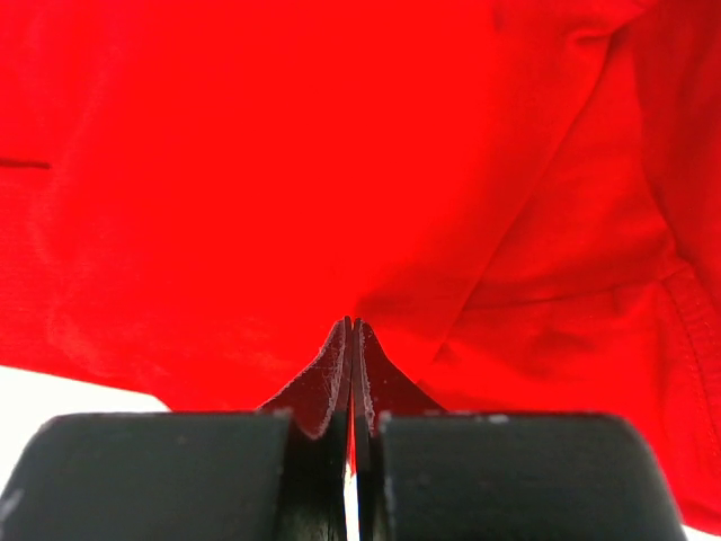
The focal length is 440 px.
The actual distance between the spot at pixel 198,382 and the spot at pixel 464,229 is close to 5 in.
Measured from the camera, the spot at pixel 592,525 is 1 in away.
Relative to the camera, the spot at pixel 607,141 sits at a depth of 5 in.
